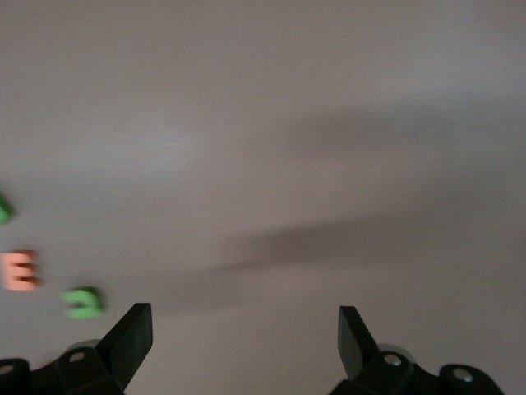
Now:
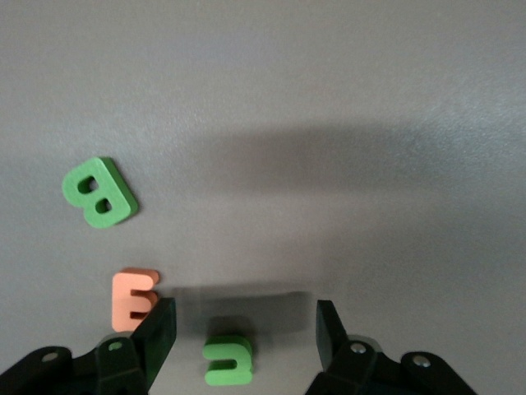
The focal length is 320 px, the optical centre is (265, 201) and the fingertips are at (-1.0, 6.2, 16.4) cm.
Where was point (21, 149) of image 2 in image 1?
out of view
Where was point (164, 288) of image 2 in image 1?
[42, 262]
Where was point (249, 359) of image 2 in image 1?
[94, 300]
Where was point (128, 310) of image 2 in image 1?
[15, 276]
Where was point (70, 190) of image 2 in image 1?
out of view
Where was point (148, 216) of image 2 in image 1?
[22, 218]
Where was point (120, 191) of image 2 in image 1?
out of view
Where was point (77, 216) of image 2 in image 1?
out of view
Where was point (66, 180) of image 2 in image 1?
out of view
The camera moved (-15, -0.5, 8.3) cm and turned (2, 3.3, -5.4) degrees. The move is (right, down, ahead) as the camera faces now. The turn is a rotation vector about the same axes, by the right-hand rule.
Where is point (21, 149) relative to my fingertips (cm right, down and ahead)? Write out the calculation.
In image 1: out of view, so can't triangulate
Depth ≈ 15.1 cm
Right of the camera ≈ -11.7 cm
Down from the camera ≈ -2.5 cm
From the fingertips = (right, down, depth) − fingertips = (-11.7, -2.5, 15.1) − (-1.0, 6.2, 16.4) = (-10.7, -8.7, -1.3) cm
Is that point where the fingertips would close? no
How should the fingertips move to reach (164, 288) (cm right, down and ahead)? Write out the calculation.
In image 1: (42, 262)
Lens distortion: small
Without the rotation = (42, 262) rotated by (-2, -3.3, 5.4) degrees = (6, 253)
Parallax in x = 6 − 164 = -158 px
Pixels from centre = 6 − 265 = -259 px
Depth = (focal length × move right − pixels from centre × move ahead) ÷ parallax = (320 × (-15) − (-259) × 8.3) ÷ (-158) = (-4800 − (-2149.7)) ÷ (-158) = -2650.3 ÷ (-158) = 16.8 cm
Right of the camera = (x − centre x) × depth ÷ focal length = (164 − 265) × 16.8 ÷ 320 = -5.3 cm
Down from the camera = (y − centre y) × depth ÷ focal length = (288 − 201) × 16.8 ÷ 320 = 4.6 cm
From the fingertips = (right, down, depth) − fingertips = (-5.3, 4.6, 16.8) − (-1.0, 6.2, 16.4) = (-4.3, -1.6, 0.4) cm
Is that point where the fingertips would close? maybe
